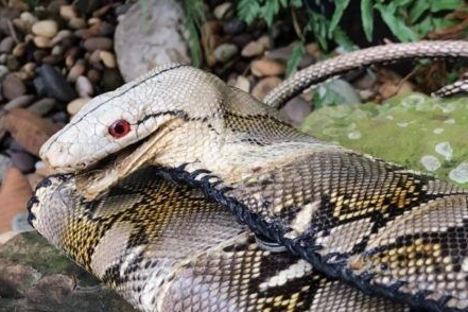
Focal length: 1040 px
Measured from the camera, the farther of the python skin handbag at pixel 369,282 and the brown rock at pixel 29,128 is the brown rock.
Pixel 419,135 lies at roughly 55.6 centimetres from the camera.
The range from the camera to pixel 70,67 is 80.2 centimetres.
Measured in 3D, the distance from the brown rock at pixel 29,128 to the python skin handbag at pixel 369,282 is 45.0 centimetres.
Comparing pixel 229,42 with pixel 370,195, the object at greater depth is pixel 229,42.
